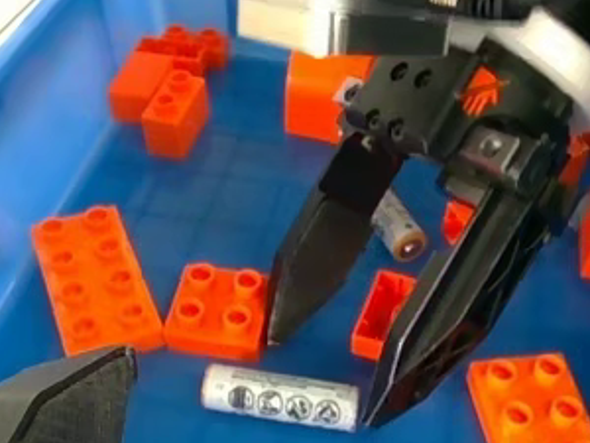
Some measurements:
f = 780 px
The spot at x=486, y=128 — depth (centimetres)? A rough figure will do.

approximately 20 cm

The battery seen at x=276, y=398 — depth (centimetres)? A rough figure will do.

approximately 21 cm

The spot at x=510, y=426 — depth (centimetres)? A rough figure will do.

approximately 21 cm

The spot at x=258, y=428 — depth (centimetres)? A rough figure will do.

approximately 22 cm

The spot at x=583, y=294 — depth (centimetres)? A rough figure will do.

approximately 25 cm

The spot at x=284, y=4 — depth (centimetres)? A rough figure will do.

approximately 17 cm

